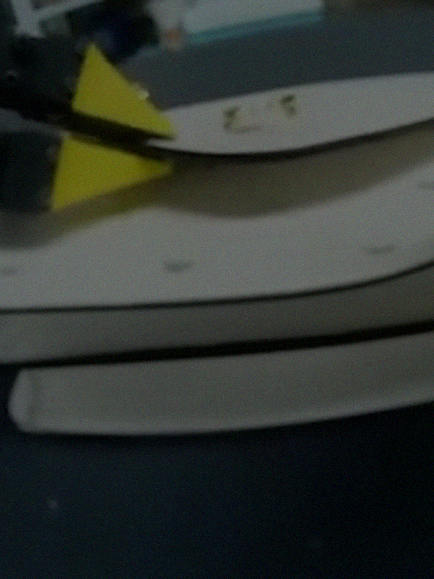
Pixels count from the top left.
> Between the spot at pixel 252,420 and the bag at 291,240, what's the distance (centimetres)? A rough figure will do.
6
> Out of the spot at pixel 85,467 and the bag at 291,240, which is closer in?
bag at 291,240
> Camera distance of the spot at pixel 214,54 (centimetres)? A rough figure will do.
41
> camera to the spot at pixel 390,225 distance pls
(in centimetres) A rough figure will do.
11
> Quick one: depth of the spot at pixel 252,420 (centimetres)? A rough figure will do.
13
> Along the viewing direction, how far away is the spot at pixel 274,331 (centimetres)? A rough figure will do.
14
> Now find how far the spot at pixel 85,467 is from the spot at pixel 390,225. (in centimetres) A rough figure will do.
12
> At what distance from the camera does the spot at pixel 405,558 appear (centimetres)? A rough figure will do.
9
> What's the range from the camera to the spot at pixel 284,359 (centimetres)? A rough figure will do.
14
